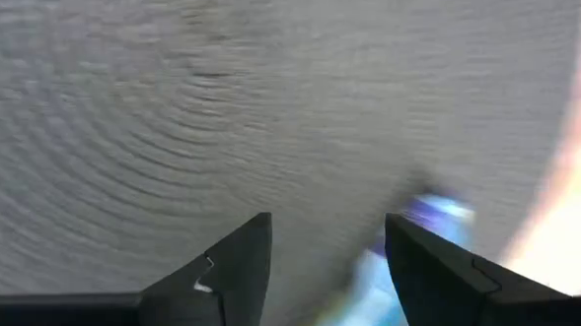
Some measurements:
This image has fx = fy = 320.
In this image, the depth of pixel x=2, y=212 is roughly 10.4 cm.
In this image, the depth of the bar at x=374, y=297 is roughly 15.2 cm.
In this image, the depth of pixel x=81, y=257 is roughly 11.4 cm.
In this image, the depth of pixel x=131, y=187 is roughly 11.4 cm.
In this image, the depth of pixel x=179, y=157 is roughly 11.7 cm.
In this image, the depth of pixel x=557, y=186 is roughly 18.3 cm.
